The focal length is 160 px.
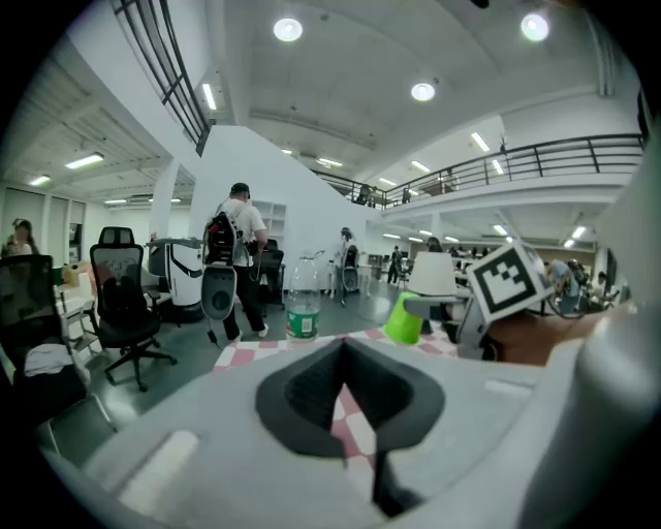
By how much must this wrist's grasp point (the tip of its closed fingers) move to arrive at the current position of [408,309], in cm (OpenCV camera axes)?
(10.1, 1.9, 11.6)

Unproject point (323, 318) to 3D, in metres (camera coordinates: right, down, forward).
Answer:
(-0.206, 0.797, 2.148)

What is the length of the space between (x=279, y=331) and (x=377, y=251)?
18.101 ft

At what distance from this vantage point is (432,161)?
16.343ft

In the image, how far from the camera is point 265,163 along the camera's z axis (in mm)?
2498

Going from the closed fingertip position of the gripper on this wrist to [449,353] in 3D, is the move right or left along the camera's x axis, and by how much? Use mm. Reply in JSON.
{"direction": "right", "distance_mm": 383}

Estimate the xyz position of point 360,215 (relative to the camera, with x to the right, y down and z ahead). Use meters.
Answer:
(0.546, -1.149, 3.628)

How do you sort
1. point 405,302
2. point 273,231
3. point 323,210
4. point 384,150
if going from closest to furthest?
point 405,302 < point 273,231 < point 323,210 < point 384,150

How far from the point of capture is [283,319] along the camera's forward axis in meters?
1.97

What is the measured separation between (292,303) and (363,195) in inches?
214.70

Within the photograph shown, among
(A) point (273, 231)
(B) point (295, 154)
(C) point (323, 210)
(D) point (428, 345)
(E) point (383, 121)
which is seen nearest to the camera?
(D) point (428, 345)

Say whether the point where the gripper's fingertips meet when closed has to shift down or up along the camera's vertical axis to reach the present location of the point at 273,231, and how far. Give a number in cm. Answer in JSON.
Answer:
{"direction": "up", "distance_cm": 62.4}

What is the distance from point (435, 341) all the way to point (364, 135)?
22.269 feet

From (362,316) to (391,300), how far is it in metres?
1.29

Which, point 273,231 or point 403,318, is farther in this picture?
point 273,231

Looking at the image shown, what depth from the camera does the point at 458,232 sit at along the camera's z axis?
18.178ft

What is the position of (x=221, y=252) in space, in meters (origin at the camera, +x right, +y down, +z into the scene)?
(-0.878, -0.079, 1.010)

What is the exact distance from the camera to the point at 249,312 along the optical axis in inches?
54.95

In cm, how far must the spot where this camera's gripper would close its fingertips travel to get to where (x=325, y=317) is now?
222.0

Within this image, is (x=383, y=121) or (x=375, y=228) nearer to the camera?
(x=383, y=121)

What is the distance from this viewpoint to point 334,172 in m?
6.87

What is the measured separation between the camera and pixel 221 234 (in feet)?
3.21

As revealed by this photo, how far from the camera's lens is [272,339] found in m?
1.49

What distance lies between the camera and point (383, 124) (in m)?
4.16

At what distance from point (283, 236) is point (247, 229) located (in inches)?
65.27

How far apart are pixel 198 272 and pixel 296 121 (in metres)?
5.60

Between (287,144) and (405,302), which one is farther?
(287,144)
